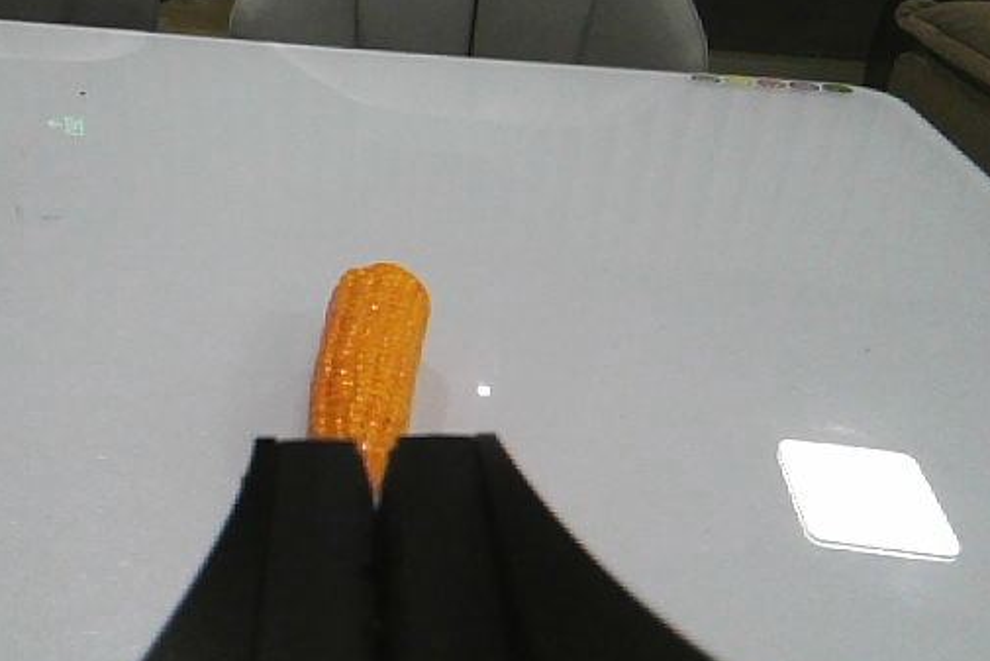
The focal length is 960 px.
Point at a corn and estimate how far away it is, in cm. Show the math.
Position in the image: (379, 305)
Endpoints: (316, 364), (414, 382)
Size in the image = sqrt((414 - 316)^2 + (382 - 364)^2) = 100 px
Actual size: about 4.0 cm
Depth = focal length * actual size / size in the image = 960 * 4.0 / 100 = 38.4 cm
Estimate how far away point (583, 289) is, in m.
0.517
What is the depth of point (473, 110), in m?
0.757
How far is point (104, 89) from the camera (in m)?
0.755
